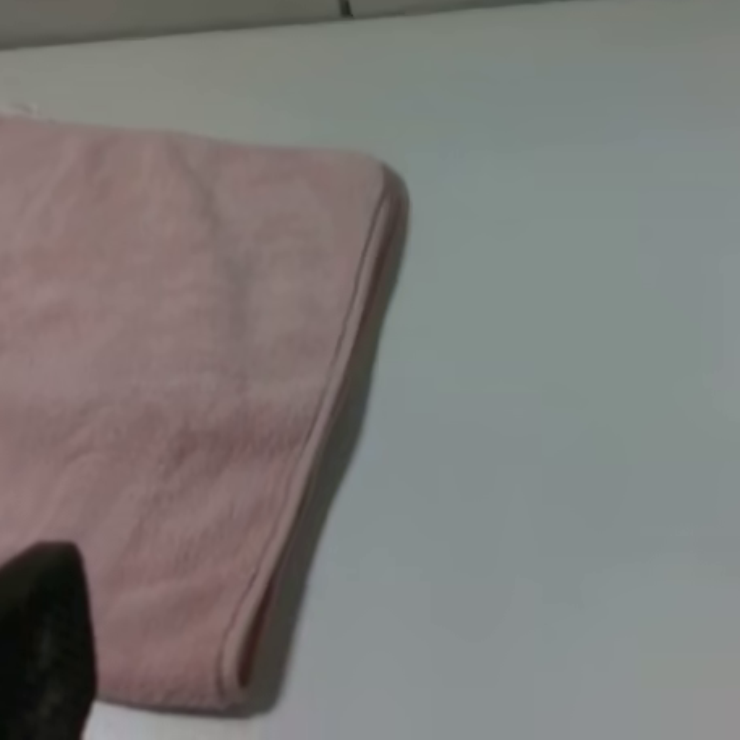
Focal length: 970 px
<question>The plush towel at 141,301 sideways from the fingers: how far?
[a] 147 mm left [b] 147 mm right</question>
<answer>a</answer>
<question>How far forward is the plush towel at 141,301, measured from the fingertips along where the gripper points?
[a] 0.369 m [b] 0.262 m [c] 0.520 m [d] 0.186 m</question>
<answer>a</answer>
